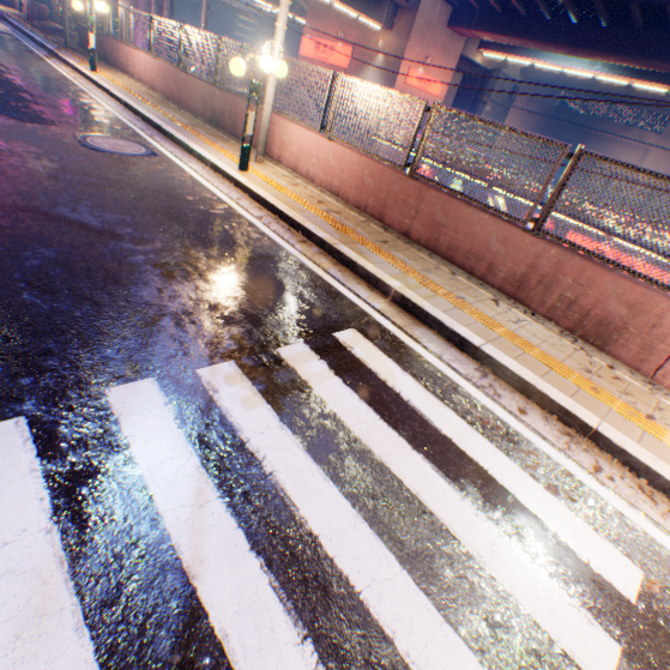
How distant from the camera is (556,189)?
5.19m

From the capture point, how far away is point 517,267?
5.86 metres

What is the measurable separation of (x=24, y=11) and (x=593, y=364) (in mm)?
41482

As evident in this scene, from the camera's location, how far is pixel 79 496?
7.20 ft

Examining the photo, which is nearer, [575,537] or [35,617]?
[35,617]

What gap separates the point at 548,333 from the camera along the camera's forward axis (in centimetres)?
539

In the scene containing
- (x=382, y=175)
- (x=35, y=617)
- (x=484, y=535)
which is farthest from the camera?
(x=382, y=175)

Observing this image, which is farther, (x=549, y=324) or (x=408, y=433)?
(x=549, y=324)

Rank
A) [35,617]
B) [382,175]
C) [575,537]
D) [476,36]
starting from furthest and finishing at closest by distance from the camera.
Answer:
1. [476,36]
2. [382,175]
3. [575,537]
4. [35,617]

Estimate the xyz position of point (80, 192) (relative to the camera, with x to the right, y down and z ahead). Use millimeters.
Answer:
(-3630, -2051, 5482)

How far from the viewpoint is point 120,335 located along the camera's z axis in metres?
3.33

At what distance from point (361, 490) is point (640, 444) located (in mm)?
2998

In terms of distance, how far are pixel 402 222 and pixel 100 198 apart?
16.3 ft

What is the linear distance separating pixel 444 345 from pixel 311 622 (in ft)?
10.9

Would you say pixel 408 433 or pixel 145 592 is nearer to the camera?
pixel 145 592

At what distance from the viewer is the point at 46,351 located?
9.71ft

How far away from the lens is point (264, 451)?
109 inches

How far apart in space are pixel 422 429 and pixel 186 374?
2.05m

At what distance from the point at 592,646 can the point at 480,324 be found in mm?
3394

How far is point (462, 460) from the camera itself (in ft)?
10.5

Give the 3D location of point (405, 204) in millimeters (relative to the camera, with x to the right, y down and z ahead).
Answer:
(1338, -2463, 7085)

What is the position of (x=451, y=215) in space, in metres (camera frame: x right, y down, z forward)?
(2.01, -2.07, 6.47)

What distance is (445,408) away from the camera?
3.72m
